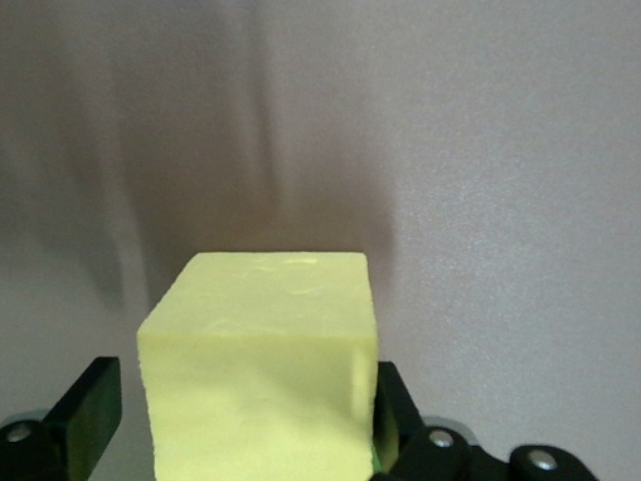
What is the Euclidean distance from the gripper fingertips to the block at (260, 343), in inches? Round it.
2 inches.
